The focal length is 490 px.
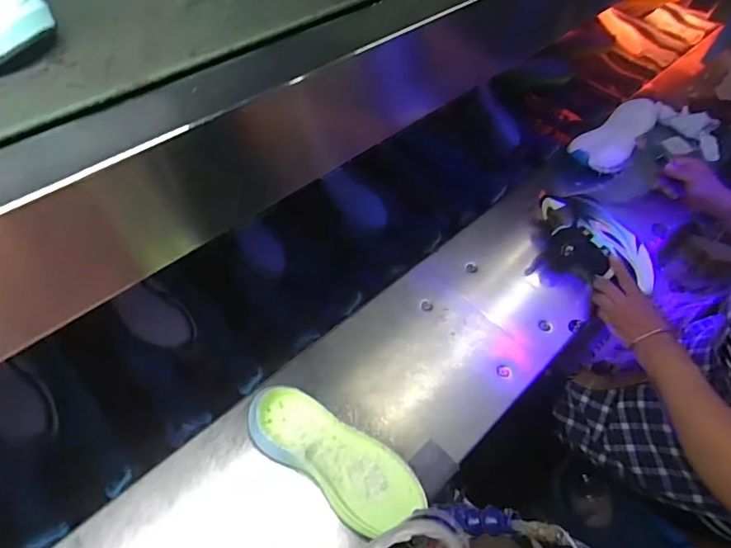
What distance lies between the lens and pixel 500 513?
0.446m

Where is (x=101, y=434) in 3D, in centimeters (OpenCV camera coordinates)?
(-33.8, 20.6, 62.7)

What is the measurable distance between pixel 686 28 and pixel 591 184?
1024 millimetres

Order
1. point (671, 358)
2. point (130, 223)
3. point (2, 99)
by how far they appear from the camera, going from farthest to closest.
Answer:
point (671, 358) → point (130, 223) → point (2, 99)

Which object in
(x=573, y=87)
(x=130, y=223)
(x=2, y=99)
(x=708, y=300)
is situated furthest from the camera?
(x=573, y=87)

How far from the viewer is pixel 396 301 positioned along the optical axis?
2.399ft

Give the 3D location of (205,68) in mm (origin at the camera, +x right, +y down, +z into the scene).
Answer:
(-102, -130, 310)

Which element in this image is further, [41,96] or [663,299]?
[663,299]

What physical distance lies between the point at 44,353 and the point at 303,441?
35.2cm

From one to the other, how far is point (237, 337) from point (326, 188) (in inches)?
11.26

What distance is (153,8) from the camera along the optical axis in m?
0.351

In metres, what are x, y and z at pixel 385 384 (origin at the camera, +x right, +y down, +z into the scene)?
(0.027, 0.148, 0.656)

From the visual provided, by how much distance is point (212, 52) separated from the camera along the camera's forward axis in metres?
0.323

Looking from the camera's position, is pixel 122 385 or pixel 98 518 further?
pixel 122 385

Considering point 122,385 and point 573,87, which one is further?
point 573,87

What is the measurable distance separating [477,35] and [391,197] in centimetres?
40.5

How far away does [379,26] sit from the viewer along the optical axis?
0.349 meters

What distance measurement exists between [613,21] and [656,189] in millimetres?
758

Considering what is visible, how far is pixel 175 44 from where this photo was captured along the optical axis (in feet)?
1.072

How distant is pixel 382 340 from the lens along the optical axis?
0.690 metres

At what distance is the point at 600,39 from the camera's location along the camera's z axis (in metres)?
1.204

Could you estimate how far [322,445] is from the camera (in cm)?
57.1

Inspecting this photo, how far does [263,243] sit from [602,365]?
0.623 meters
